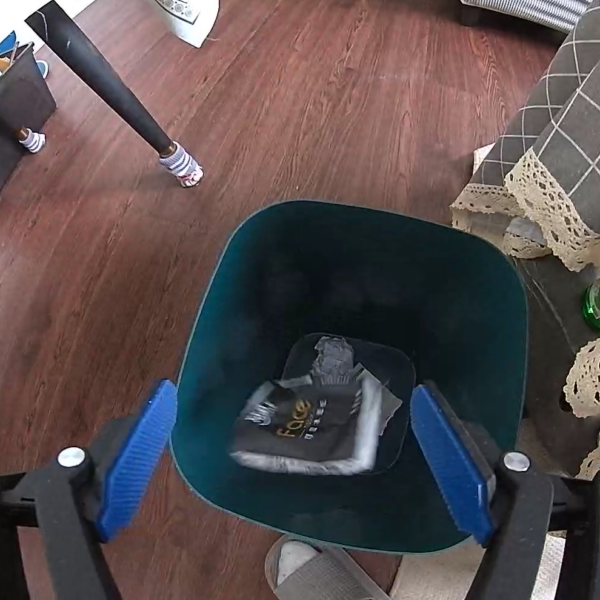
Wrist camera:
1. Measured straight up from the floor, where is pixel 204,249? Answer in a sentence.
Pixel 204,249 is 0 mm above the floor.
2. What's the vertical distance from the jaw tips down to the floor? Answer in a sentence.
The fingertips are 374 mm off the floor.
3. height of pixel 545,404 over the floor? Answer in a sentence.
Pixel 545,404 is 106 mm above the floor.
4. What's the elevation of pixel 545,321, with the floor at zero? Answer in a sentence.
Pixel 545,321 is 122 mm above the floor.
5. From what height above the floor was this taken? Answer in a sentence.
The lens's height over the floor is 507 mm.
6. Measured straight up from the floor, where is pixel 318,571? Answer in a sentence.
Measured up from the floor, pixel 318,571 is at 42 mm.
